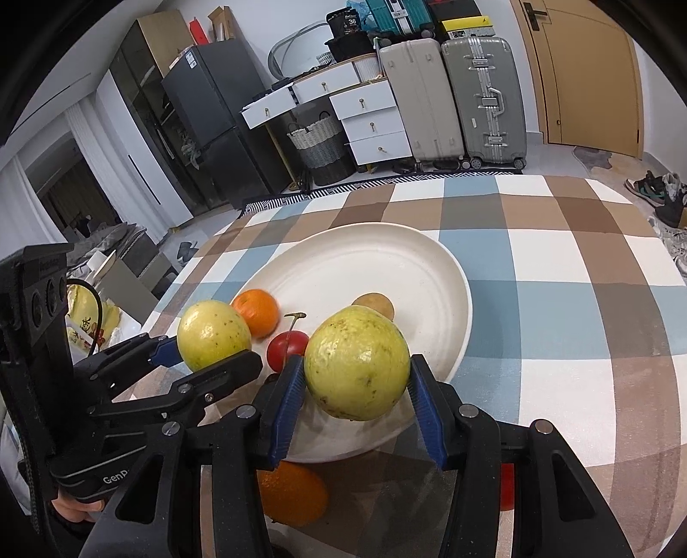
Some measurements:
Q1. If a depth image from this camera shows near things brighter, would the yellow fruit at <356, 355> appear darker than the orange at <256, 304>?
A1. no

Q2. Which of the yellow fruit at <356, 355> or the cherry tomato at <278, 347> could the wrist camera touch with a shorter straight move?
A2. the yellow fruit

